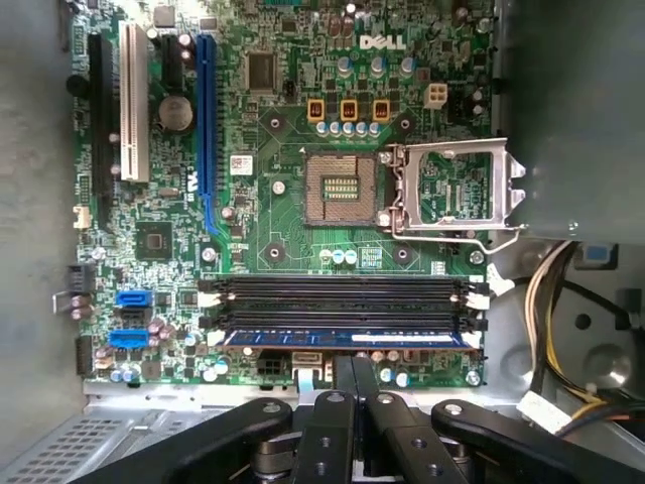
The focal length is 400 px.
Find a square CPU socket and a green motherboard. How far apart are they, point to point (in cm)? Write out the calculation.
Square CPU socket: pixel (341, 180), depth ≈ 23.2 cm
Green motherboard: pixel (320, 83), depth ≈ 23.0 cm
Difference across the image ≈ 5.8 cm
Depth difference = 23.2 - 23.0 = 0.2 cm
Distance = √(difference across the image² + depth difference²) = √(5.8² + 0.2²) = 5.8 cm
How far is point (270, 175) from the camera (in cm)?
23.4
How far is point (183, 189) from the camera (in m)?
0.235
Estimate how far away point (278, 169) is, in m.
0.233
